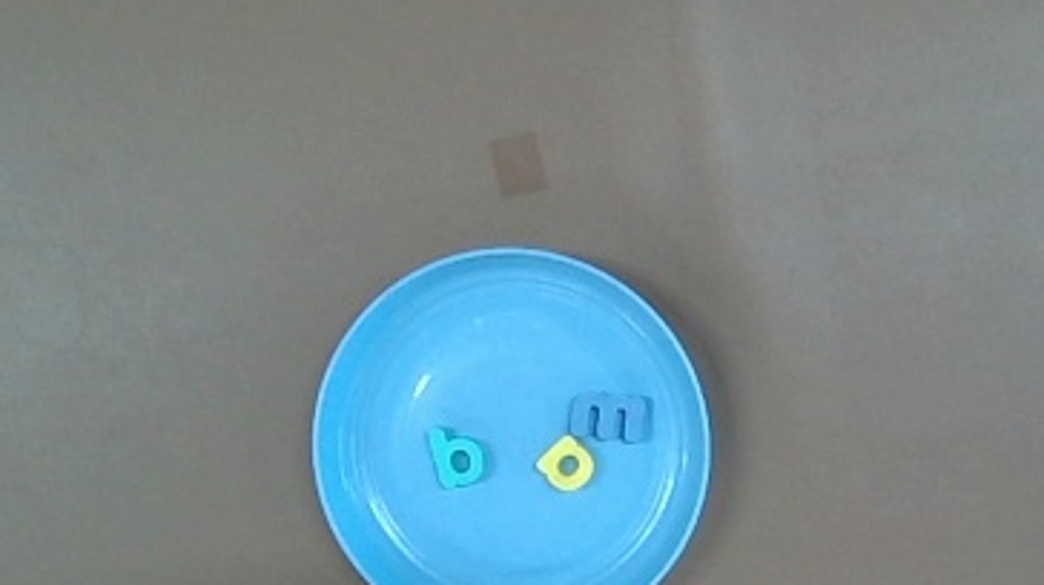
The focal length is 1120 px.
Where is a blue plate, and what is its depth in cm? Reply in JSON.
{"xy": [486, 359], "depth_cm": 56.8}
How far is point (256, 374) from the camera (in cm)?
57.5
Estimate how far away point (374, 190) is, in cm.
56.5
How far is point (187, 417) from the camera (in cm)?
57.7
